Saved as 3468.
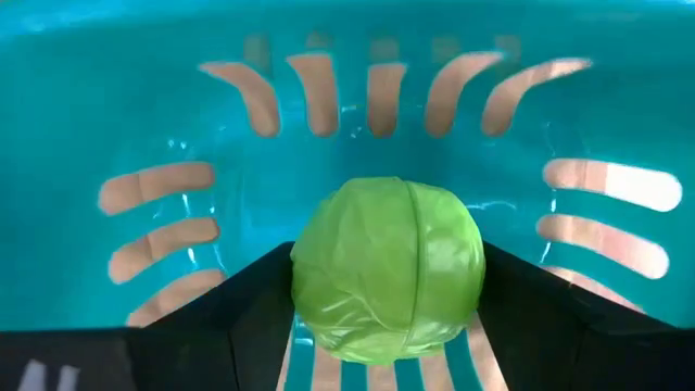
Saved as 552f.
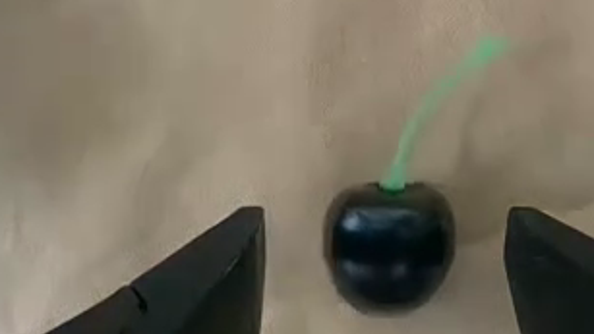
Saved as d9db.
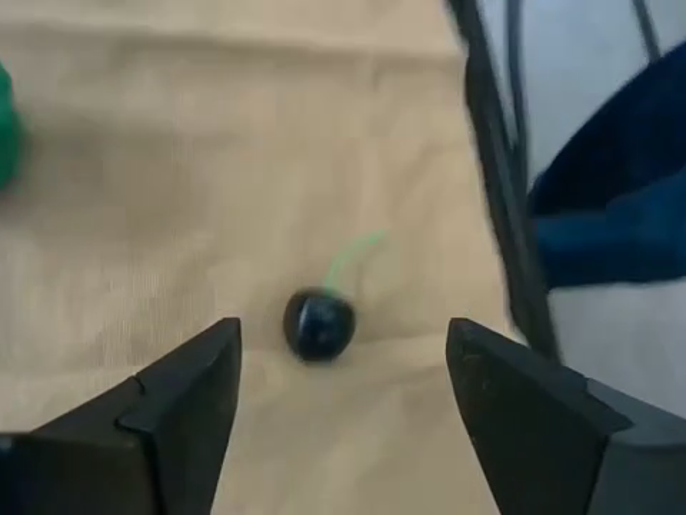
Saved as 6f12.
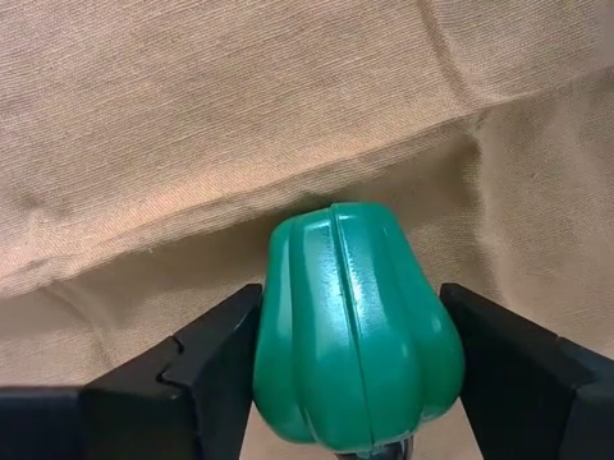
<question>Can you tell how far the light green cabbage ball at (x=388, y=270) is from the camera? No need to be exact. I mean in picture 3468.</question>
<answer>0.08 m</answer>
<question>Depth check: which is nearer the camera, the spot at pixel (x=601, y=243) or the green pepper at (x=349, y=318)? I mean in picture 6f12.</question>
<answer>the green pepper at (x=349, y=318)</answer>
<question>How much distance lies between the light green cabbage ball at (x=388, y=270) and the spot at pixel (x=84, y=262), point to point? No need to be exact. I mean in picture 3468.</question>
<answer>0.10 m</answer>
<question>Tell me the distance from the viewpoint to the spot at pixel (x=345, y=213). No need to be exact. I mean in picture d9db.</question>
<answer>0.17 m</answer>
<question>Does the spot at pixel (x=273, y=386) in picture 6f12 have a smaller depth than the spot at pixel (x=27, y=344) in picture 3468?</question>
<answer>no</answer>
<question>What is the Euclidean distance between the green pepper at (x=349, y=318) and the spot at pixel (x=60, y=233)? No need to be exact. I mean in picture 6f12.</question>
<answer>0.08 m</answer>
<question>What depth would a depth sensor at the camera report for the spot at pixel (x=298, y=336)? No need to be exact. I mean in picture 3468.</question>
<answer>0.16 m</answer>
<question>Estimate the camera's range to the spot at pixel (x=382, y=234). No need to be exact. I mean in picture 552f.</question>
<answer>0.11 m</answer>
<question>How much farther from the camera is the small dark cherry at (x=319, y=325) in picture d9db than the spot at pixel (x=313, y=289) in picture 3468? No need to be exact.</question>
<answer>0.06 m</answer>
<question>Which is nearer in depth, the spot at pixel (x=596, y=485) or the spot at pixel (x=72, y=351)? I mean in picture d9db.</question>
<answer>the spot at pixel (x=596, y=485)</answer>
